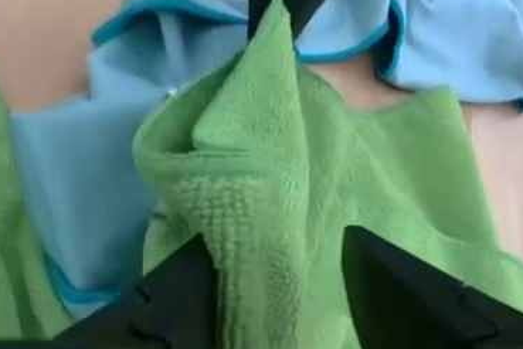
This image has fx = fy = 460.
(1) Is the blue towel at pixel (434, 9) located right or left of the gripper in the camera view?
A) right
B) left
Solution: A) right
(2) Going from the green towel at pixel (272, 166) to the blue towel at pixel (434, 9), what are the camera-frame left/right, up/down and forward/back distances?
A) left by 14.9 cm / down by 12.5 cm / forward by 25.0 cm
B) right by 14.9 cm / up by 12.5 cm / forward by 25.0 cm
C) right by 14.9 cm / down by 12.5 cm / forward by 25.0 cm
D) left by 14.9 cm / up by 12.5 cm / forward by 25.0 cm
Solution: B) right by 14.9 cm / up by 12.5 cm / forward by 25.0 cm
